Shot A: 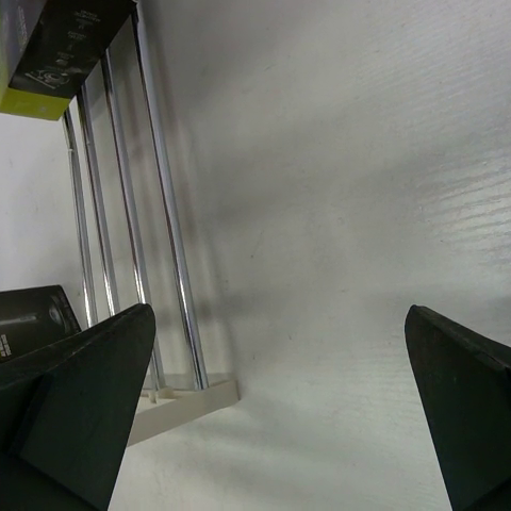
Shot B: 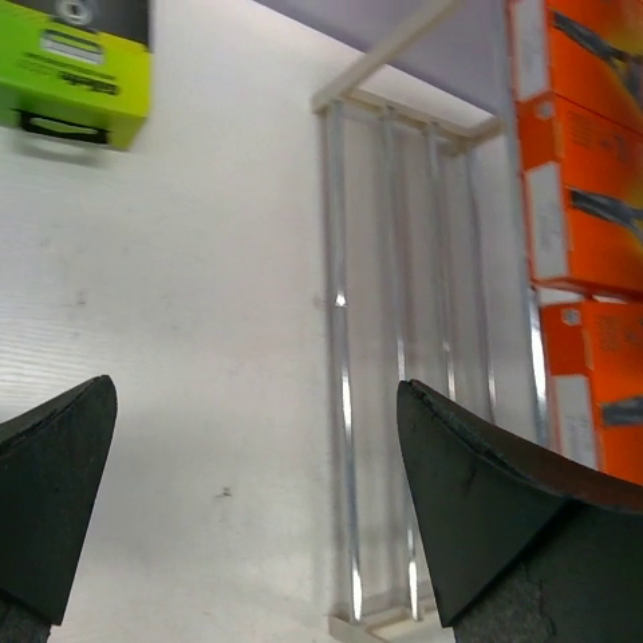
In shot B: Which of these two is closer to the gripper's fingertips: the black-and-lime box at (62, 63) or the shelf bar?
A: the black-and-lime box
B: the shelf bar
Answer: A
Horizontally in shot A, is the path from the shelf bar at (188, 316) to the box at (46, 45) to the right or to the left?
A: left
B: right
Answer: A
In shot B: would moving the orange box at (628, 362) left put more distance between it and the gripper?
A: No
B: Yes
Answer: A
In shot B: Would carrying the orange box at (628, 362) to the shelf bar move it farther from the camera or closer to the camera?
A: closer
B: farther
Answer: B
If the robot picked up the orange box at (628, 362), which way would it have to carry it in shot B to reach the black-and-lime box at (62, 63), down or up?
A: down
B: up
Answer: B
